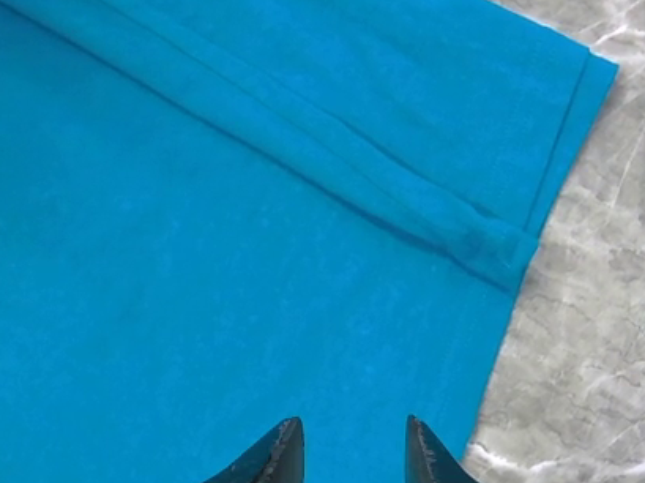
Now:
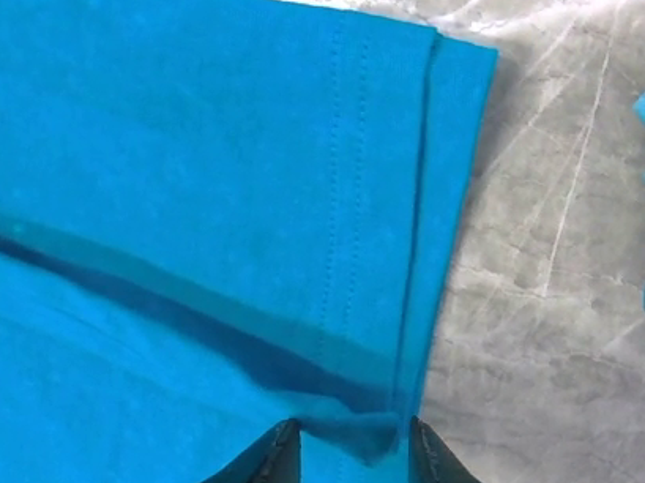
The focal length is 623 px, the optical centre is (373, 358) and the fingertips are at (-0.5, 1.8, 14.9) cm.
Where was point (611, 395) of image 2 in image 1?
[644, 278]
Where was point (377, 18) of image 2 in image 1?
[557, 31]
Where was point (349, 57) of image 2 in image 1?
[545, 45]
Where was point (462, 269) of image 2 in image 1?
[567, 183]
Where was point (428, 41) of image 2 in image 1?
[586, 52]
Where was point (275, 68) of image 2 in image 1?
[494, 41]
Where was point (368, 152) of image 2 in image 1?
[539, 97]
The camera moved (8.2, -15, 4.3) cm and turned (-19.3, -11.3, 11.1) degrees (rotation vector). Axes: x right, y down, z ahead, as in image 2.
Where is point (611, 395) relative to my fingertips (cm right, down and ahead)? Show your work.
Same point in image 1: (644, 278)
Lens distortion: small
With the camera's turn undone = (644, 278) rotated by (19.3, 11.3, -11.1) degrees = (807, -62)
Disparity in y = -62 − 395 = -457 px
Pixels from centre = -62 − 358 = -420 px
Depth = (focal length × move down − pixels from centre × move ahead) ÷ disparity = (623 × (-15) − (-420) × 4.3) ÷ (-457) = (-9345 − (-1806)) ÷ (-457) = -7539 ÷ (-457) = 16.5 cm
Right of the camera = (x − centre x) × depth ÷ focal length = (611 − 373) × 16.5 ÷ 623 = 6.3 cm
Down from the camera = (y − centre y) × depth ÷ focal length = (395 − 358) × 16.5 ÷ 623 = 1.0 cm
From the fingertips = (right, down, depth) − fingertips = (6.3, 1.0, 16.5) − (-0.5, 1.8, 14.9) = (6.8, -0.8, 1.6) cm
Between the fingers? no
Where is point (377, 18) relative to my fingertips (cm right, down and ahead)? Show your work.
Same point in image 1: (557, 31)
Lens distortion: small
With the camera's turn undone = (557, 31) rotated by (19.3, 11.3, -11.1) degrees = (665, -425)
Disparity in y = -425 − 18 = -443 px
Pixels from centre = -425 − 358 = -783 px
Depth = (focal length × move down − pixels from centre × move ahead) ÷ disparity = (623 × (-15) − (-783) × 4.3) ÷ (-443) = (-9345 − (-3366.9)) ÷ (-443) = -5978.1 ÷ (-443) = 13.5 cm
Right of the camera = (x − centre x) × depth ÷ focal length = (377 − 373) × 13.5 ÷ 623 = 0.1 cm
Down from the camera = (y − centre y) × depth ÷ focal length = (18 − 358) × 13.5 ÷ 623 = -7.4 cm
From the fingertips = (right, down, depth) − fingertips = (0.1, -7.4, 13.5) − (-0.5, 1.8, 14.9) = (0.6, -9.2, -1.4) cm
Between the fingers? no
